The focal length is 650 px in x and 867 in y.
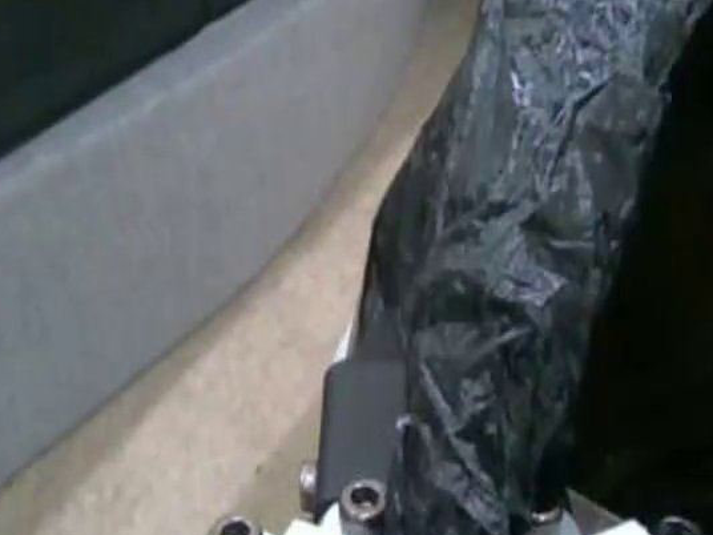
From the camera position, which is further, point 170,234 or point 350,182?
point 350,182

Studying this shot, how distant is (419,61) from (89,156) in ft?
2.012

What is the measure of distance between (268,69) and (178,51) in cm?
9.2

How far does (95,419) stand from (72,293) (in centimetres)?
9.2

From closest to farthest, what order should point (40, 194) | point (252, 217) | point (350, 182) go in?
point (40, 194)
point (252, 217)
point (350, 182)

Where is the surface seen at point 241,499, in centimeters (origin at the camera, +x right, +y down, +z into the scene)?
(-8.6, 13.0, 48.0)

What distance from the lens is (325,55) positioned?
0.670 meters

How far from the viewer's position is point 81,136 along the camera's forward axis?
1.468 ft

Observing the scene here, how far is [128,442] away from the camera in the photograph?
1.671 ft

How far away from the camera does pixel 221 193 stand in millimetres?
572

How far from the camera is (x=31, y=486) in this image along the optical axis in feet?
1.570

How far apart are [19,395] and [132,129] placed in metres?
0.164

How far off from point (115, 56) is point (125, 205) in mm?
79

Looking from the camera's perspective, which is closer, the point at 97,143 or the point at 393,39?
the point at 97,143

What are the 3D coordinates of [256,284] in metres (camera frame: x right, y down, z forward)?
(-0.098, 0.013, 0.639)

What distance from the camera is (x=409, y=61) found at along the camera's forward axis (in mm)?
943

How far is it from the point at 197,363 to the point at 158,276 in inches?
2.75

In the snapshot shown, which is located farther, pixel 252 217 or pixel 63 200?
pixel 252 217

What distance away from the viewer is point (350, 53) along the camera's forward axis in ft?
2.367

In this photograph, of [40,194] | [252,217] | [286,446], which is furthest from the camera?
[252,217]

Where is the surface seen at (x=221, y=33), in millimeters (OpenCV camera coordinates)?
(-111, -143, 549)

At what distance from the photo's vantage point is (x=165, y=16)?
1.640 ft

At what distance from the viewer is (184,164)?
526 millimetres
